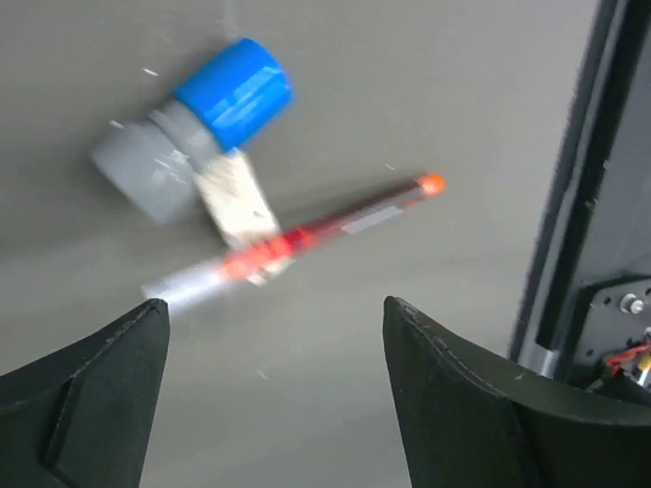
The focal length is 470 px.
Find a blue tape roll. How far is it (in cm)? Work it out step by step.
Location: (242, 89)
Edges: (203, 122), (275, 59)
Size in pixels = √((275 − 203)² + (122 − 59)²) = 96 px
True size ≈ 3.1 cm
Distance = focal length × true size ÷ size in pixels = 470 × 3.1 ÷ 96 = 15.2 cm
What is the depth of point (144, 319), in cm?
12.4
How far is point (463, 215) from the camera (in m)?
0.241
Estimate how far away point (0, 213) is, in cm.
15.9
